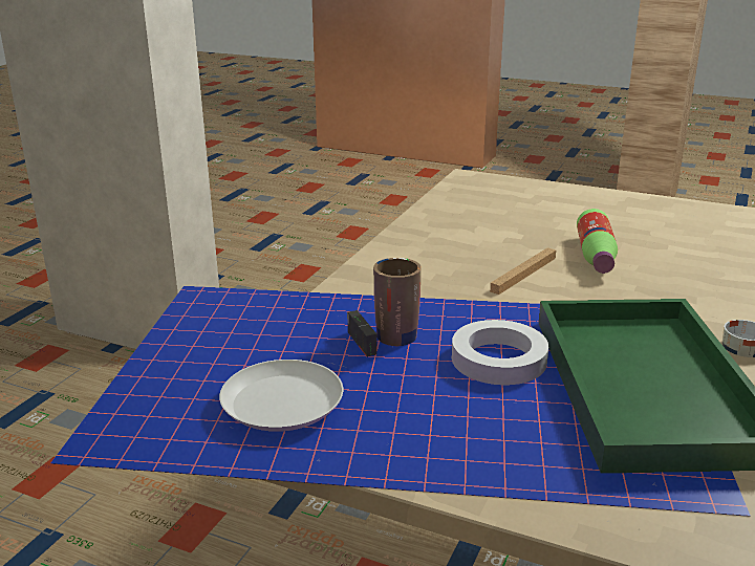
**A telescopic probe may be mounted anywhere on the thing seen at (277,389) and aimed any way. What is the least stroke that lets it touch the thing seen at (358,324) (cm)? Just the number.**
7.0

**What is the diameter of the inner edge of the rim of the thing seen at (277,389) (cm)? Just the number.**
13.3

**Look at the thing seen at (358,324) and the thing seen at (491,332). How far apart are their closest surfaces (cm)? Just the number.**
9.2

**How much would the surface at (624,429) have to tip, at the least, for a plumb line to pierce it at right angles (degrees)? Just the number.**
0

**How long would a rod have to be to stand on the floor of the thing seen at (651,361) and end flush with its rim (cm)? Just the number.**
2.5

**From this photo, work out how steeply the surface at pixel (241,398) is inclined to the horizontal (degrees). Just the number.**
1

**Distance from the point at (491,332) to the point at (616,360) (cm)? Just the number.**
15.4

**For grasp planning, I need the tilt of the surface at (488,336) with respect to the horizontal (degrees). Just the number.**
90

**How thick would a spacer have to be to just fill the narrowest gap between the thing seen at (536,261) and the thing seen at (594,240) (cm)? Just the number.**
3.8

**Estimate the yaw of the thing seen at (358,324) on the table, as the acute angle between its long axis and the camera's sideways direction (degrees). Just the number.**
68

